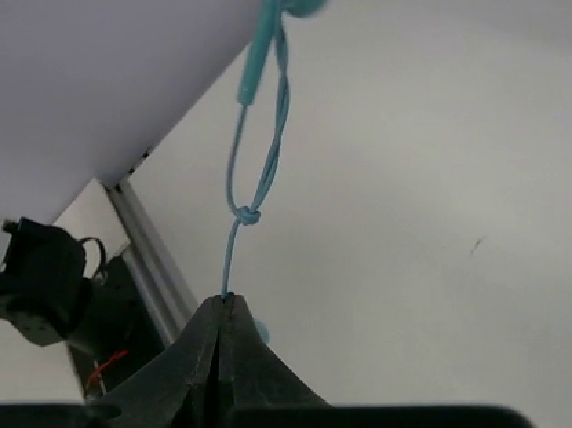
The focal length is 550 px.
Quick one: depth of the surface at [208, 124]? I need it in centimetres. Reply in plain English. The surface at [208, 124] sits 64.0 cm from the camera.
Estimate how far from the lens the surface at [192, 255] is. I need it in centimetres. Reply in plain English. Seen from the camera, the surface at [192, 255] lies at a depth of 52.9 cm.
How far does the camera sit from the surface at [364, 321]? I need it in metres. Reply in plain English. Along the camera's viewing axis, the surface at [364, 321] is 0.377 m out.
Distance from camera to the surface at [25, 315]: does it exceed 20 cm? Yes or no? yes
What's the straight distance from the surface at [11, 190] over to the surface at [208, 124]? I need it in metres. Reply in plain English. The distance separating the surface at [11, 190] and the surface at [208, 124] is roughly 0.289 m.
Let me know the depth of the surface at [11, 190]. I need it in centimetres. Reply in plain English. The distance between the lens and the surface at [11, 190] is 69.9 cm.
